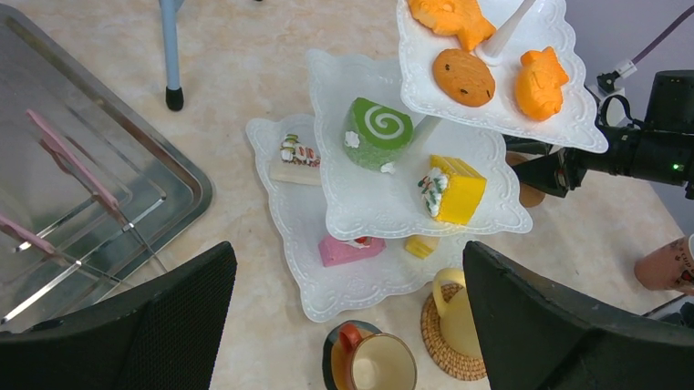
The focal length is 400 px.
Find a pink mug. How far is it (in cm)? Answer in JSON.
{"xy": [681, 262], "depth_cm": 52.2}
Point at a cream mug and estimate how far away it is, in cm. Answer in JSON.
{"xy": [456, 314], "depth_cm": 39.2}
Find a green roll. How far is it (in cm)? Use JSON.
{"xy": [377, 132], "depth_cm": 32.8}
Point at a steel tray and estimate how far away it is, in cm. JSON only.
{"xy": [165, 178], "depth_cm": 42.1}
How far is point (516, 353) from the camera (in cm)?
10.4
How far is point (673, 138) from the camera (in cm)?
40.3
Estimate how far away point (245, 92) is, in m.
0.506
